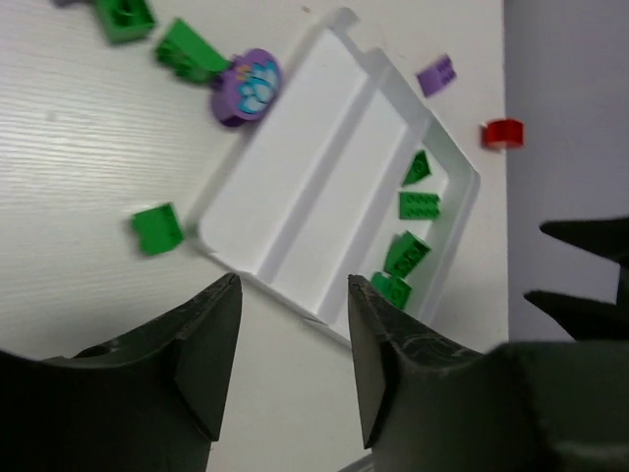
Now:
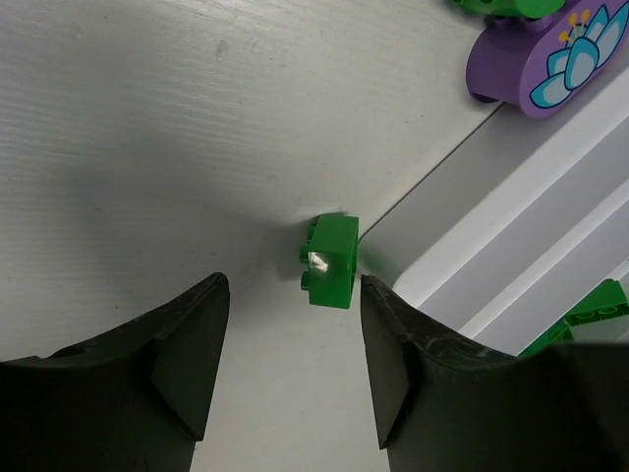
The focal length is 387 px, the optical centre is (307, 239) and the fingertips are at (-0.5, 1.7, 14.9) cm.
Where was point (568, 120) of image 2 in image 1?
[268, 116]
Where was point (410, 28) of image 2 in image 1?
[165, 94]
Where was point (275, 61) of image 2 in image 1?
[84, 120]
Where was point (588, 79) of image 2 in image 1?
[271, 97]
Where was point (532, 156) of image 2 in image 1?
[256, 139]
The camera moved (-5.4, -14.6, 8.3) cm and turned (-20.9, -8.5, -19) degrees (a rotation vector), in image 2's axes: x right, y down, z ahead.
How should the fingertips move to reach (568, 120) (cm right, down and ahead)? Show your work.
Same point in image 1: (268, 116)
Lens distortion: small
Without the rotation = (268, 116) rotated by (20.9, 8.5, 19) degrees = (402, -65)
Parallax in y = -65 - 120 = -185 px
Pixels from centre = -65 - 239 = -304 px
Depth = (focal length * move down - pixels from centre * move ahead) / parallax = (387 * (-14.6) - (-304) * 8.3) / (-185) = (-5650.2 - (-2523.2)) / (-185) = -3127 / (-185) = 16.9 cm
Right of the camera ≈ 11.6 cm
Down from the camera ≈ -5.3 cm
From the fingertips = (right, down, depth) - fingertips = (11.6, -5.3, 16.9) - (-0.5, 1.7, 14.9) = (12.1, -7.0, 2.0) cm
Would the fingertips close on that exact spot? no
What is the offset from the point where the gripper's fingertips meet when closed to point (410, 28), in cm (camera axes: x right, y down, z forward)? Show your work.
Same point in image 1: (165, 94)
Lens distortion: small
Without the rotation = (165, 94) rotated by (20.9, 8.5, 19) degrees = (291, -132)
Parallax in y = -132 - 28 = -160 px
Pixels from centre = -132 - 239 = -371 px
Depth = (focal length * move down - pixels from centre * move ahead) / parallax = (387 * (-14.6) - (-371) * 8.3) / (-160) = (-5650.2 - (-3079.3)) / (-160) = -2570.9 / (-160) = 16.1 cm
Right of the camera = (x - centre x) * depth / focal length = (410 - 307) * 16.1 / 387 = 4.3 cm
Down from the camera = (y - centre y) * depth / focal length = (28 - 239) * 16.1 / 387 = -8.8 cm
From the fingertips = (right, down, depth) - fingertips = (4.3, -8.8, 16.1) - (-0.5, 1.7, 14.9) = (4.8, -10.5, 1.2) cm
Would the fingertips close on that exact spot? no
